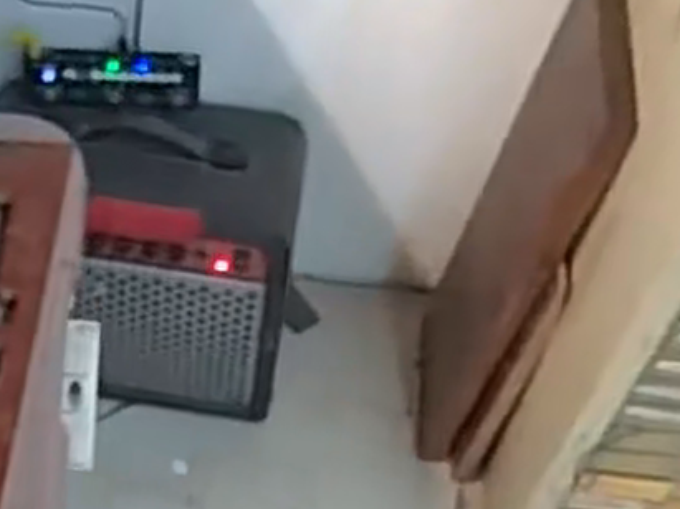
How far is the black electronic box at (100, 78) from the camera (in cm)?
116.9
